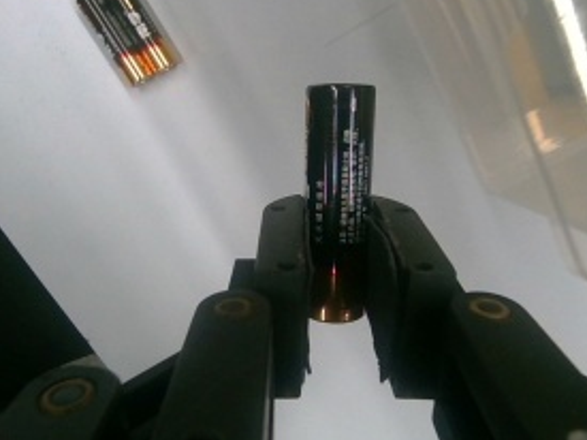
> please estimate depth for the point at (50,310)
(Unit: cm)
32.9 centimeters
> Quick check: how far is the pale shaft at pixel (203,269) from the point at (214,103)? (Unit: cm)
not visible
> Between the point at (152,293) and the point at (20,357), what's closest to the camera?
the point at (152,293)
> For this image, determine the depth of the black battery at pixel (338,182). (Unit: cm)
9.9 centimeters
